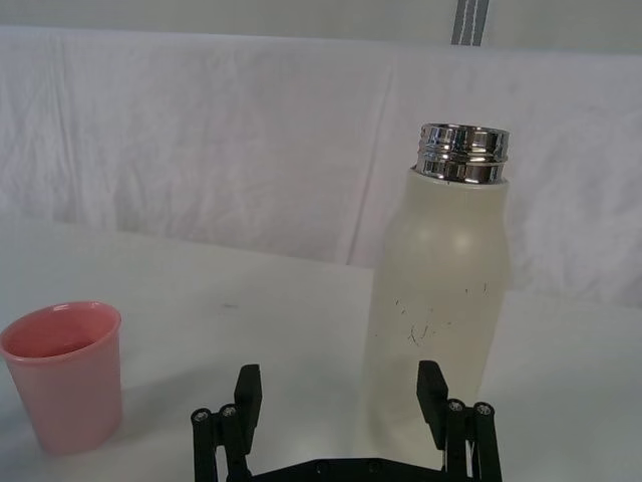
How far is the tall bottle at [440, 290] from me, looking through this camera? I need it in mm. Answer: 195 millimetres
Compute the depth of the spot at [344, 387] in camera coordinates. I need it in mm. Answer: 340 millimetres
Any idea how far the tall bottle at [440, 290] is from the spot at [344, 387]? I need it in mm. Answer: 180 millimetres
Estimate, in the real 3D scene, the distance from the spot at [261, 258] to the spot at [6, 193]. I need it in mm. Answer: 544 millimetres
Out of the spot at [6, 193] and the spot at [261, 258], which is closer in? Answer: the spot at [261, 258]
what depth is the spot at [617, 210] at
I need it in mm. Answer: 530 millimetres
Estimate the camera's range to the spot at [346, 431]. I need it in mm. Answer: 294 millimetres
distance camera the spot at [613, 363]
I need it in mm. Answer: 399 millimetres
